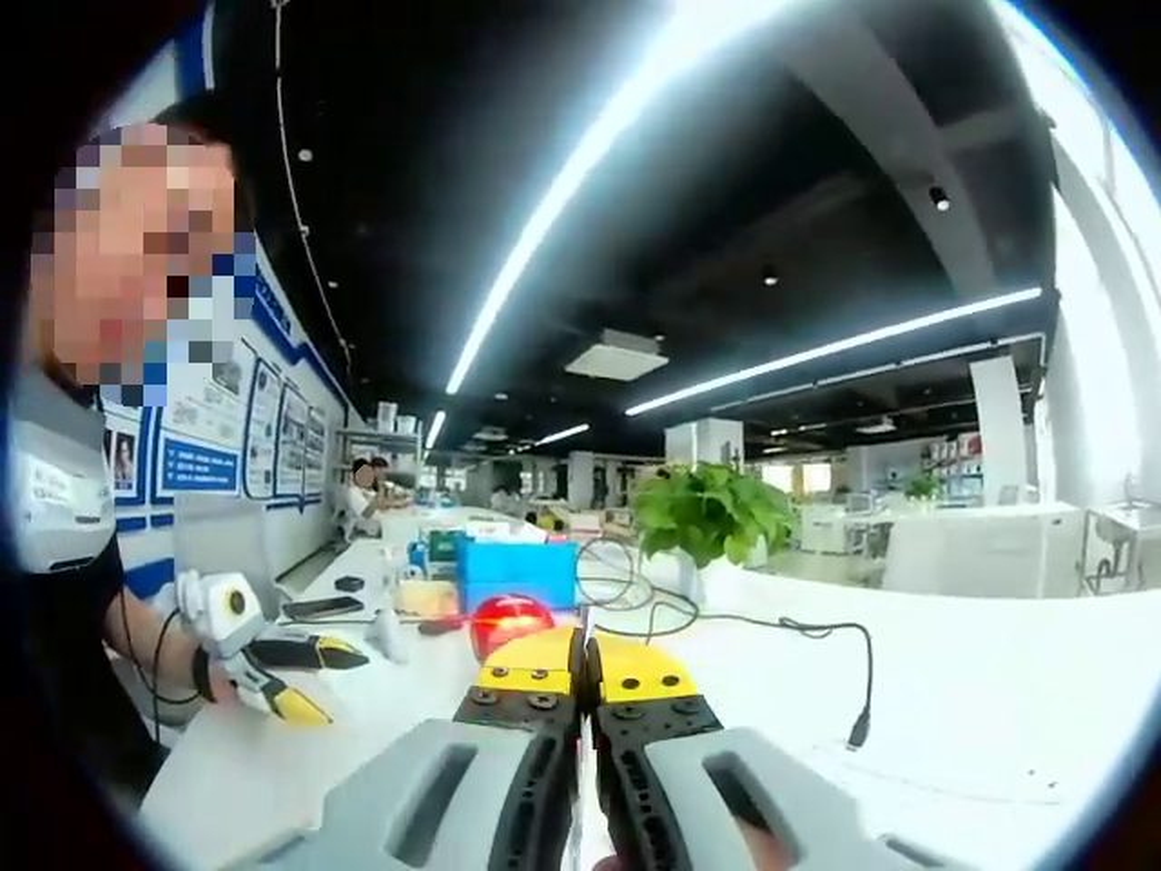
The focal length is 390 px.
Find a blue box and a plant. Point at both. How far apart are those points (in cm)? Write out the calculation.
Blue box: pixel (530, 570), depth ≈ 69.1 cm
Plant: pixel (712, 512), depth ≈ 73.2 cm
Gap across the image ≈ 36.6 cm
Depth gap = 73.2 - 69.1 = 4.1 cm
Distance = √(gap across the image² + depth gap²) = √(36.6² + 4.1²) = 36.8 cm
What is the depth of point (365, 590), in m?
0.701
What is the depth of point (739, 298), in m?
3.084
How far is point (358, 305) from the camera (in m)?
3.250
